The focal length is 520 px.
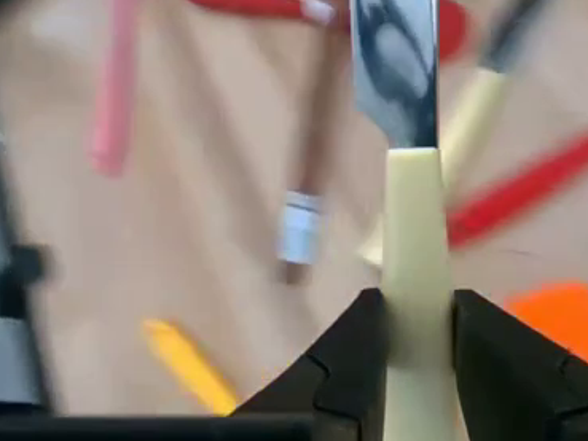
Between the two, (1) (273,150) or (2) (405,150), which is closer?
(2) (405,150)

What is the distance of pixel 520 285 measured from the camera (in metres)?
0.22

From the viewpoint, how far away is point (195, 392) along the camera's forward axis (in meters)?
0.28

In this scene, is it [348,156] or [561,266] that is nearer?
[561,266]

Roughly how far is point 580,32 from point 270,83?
0.555ft

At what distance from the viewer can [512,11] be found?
0.24 meters

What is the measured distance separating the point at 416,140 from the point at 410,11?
0.080 ft

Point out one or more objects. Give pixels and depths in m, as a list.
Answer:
- pale-handled steel knife [395,77]: 0.099 m
- steel blade [392,13]: 0.097 m

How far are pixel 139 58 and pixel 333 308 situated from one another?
22.6cm

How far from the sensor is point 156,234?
330mm

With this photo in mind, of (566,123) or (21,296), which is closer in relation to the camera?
(566,123)

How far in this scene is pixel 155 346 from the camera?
313 mm

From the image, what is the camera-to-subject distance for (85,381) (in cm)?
33.7

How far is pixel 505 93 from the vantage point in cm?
23.9

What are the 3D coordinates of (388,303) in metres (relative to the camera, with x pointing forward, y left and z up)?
(0.099, -0.018, -0.016)

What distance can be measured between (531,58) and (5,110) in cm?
38.8

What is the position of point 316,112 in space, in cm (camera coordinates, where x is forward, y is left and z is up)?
(29.0, -1.3, 6.0)

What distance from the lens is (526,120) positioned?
23.1cm
